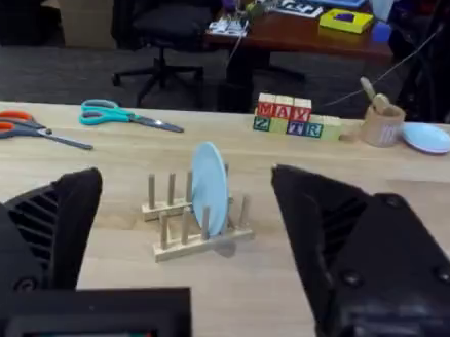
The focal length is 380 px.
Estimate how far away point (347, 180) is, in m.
0.580
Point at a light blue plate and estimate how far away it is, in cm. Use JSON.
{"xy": [211, 178], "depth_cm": 44.4}
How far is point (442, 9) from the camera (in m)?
1.738
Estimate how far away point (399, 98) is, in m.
2.565
